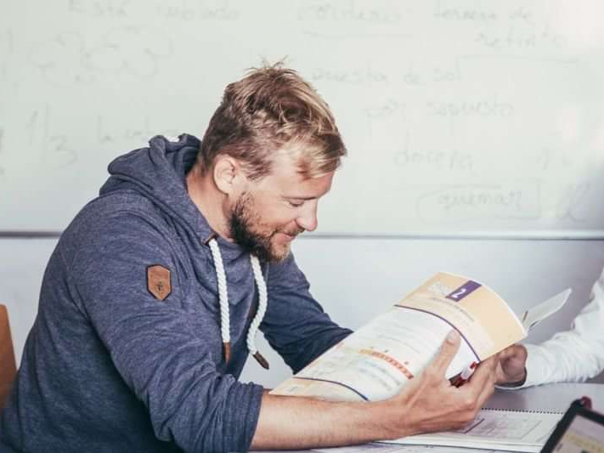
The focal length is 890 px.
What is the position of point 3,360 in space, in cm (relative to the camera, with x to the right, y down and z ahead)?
(-53, 24, 159)

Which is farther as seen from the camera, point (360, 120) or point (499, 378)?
point (360, 120)

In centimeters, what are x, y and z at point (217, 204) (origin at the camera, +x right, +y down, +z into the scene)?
(-14, -4, 149)

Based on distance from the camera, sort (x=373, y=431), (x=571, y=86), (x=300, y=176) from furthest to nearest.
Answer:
(x=571, y=86) > (x=300, y=176) > (x=373, y=431)

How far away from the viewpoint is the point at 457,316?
1.26 m

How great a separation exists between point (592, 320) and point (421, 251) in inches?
27.4

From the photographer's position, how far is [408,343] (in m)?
1.22

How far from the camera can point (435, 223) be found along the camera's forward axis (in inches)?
95.5

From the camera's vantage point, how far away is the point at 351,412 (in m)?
1.17

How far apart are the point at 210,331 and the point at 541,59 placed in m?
1.36

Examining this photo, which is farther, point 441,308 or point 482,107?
point 482,107

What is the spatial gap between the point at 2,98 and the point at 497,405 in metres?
1.72

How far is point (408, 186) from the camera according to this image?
7.92ft

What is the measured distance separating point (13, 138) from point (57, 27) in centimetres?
33

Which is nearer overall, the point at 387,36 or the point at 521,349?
the point at 521,349

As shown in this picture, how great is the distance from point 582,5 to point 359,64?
0.61 m

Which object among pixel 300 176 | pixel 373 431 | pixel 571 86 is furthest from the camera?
pixel 571 86

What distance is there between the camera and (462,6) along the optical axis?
7.78ft

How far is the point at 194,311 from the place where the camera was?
142 centimetres

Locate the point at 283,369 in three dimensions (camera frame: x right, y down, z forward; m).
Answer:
(-0.05, 0.41, 2.55)

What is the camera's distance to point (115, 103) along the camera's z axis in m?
2.45

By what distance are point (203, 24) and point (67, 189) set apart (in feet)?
1.96

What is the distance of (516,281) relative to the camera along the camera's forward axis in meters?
2.45
